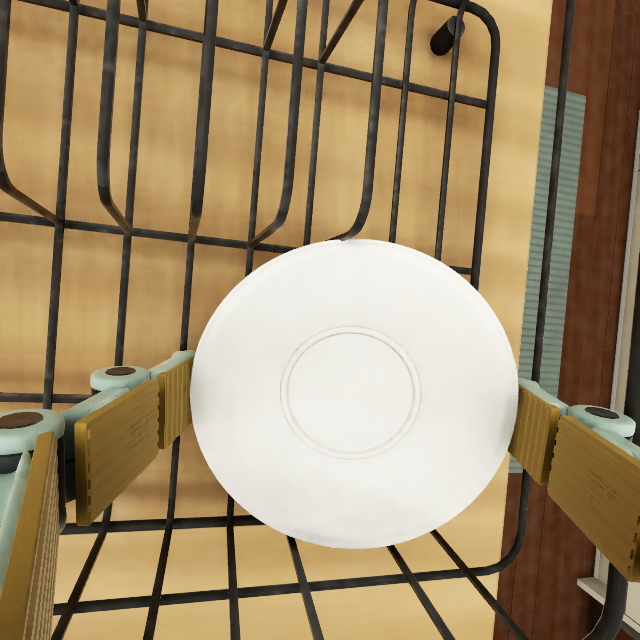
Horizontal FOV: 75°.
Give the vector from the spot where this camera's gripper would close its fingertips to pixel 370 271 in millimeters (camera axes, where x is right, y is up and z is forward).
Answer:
(8, 61, -15)

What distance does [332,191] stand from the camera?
9.86 inches

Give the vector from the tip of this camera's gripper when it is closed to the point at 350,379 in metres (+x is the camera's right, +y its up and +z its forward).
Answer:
(0.001, 0.010, 0.005)

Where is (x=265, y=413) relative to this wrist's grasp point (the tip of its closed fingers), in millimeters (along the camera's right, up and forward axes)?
(-41, -7, 7)

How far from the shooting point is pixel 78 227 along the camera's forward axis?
199 mm

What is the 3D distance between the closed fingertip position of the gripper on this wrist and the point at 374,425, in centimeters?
2.0

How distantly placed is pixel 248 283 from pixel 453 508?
0.467ft

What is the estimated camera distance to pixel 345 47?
9.80 inches

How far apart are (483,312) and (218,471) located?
0.14m

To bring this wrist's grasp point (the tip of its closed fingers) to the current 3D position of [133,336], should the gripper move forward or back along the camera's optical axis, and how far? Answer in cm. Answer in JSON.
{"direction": "forward", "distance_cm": 3.0}

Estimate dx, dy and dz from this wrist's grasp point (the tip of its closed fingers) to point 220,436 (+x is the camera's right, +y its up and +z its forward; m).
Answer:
(-0.062, -0.017, 0.002)

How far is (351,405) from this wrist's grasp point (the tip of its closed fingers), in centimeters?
0.8

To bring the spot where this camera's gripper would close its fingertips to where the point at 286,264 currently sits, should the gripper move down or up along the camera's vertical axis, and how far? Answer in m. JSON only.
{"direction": "up", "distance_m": 0.063}

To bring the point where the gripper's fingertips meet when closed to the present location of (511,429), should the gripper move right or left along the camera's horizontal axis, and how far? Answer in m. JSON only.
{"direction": "right", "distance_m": 0.072}

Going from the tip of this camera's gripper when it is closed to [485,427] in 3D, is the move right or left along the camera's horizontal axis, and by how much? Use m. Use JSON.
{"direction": "right", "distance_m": 0.062}

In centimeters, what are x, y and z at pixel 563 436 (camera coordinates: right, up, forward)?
(8.8, -4.2, 15.0)

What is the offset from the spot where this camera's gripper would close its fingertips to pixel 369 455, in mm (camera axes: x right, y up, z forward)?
(10, -28, 10)

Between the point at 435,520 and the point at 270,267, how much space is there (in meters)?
0.14

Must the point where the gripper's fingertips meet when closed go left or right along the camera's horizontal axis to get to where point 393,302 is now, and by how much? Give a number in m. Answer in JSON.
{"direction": "right", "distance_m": 0.019}

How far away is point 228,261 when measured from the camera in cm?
23.7
